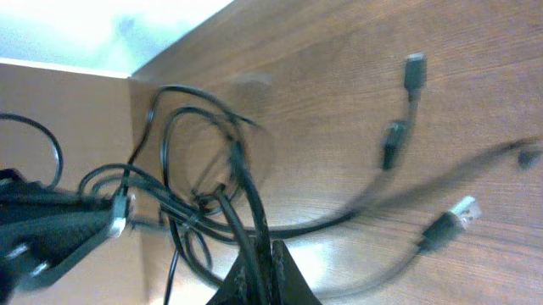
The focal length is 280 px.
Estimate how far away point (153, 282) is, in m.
0.906
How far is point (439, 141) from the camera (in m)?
0.297
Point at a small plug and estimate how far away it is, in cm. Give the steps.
Pixel: (459, 217)
Edge pixels: (419, 250), (477, 203)
Span in pixels = sqrt((477 - 419)^2 + (250 - 203)^2) = 75 px
Physical span: about 8.2 cm
Depth = focal length * physical span / span in pixels = 280 * 8.2 / 75 = 30.6 cm
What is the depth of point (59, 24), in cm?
59.6
